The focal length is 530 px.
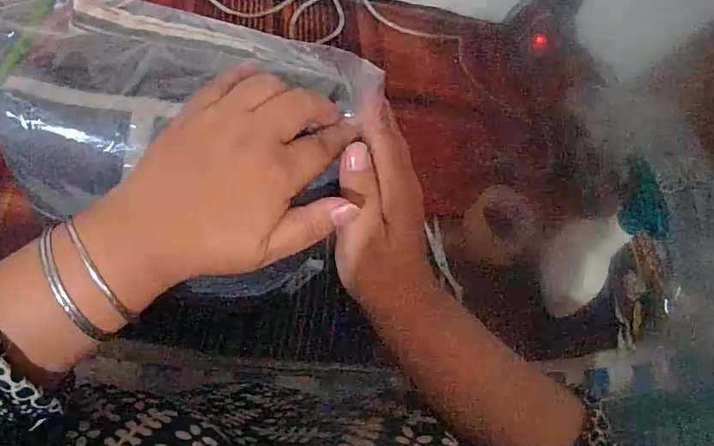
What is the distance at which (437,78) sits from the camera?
776 millimetres

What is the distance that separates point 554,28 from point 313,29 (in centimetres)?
39.7

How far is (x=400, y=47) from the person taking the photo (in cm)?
80.4

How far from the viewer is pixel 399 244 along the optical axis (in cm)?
31.3

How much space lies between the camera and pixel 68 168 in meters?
0.283

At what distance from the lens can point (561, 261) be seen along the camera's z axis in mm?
614

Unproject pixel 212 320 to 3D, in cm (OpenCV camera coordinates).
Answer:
(-14.9, 10.3, 52.9)

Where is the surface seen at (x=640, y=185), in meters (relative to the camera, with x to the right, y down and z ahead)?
(0.385, -0.043, 0.632)

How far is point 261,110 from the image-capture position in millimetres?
263

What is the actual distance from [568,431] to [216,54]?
35.6cm

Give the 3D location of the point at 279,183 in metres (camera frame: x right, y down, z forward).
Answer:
(-0.039, -0.020, 0.263)

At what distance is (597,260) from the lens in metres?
0.585

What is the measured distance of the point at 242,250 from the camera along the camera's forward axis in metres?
0.261

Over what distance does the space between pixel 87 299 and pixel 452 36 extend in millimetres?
775

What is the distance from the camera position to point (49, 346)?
9.40 inches
